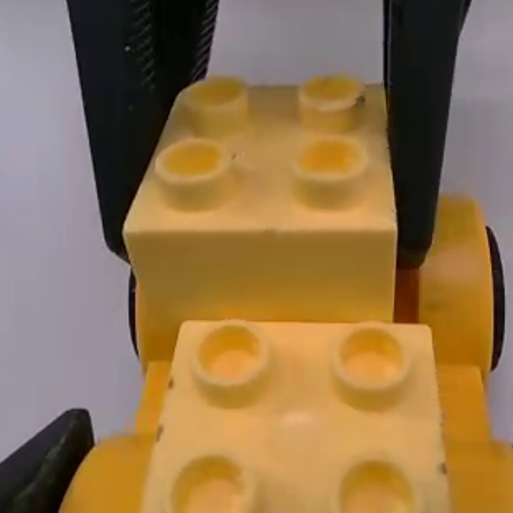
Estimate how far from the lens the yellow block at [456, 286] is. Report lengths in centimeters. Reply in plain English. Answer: By my estimate, the yellow block at [456, 286] is 9.8cm from the camera.
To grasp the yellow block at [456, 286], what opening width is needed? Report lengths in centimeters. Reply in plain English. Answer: The true width of the yellow block at [456, 286] is 1.1cm.
